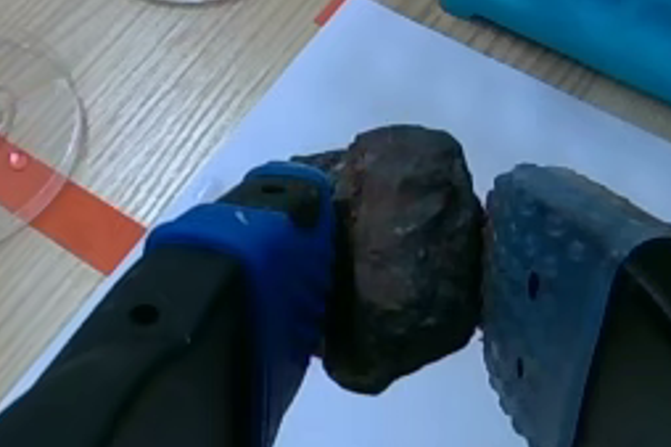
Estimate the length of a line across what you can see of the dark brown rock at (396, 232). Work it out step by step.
True size ≈ 3.1 cm
Endpoints: (384, 127), (413, 369)
Apparent size = √((413 - 384)² + (369 - 127)²) = 244 px
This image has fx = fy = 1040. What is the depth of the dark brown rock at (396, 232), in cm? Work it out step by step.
Depth = focal length · true size / apparent size = 1040 · 3.1 / 244 = 13.2 cm
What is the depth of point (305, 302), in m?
0.130
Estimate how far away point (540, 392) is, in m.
0.123
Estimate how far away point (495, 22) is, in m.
0.351
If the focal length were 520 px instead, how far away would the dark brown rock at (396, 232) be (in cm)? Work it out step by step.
Depth = focal length · true size / apparent size = 520 · 3.1 / 244 = 6.6 cm
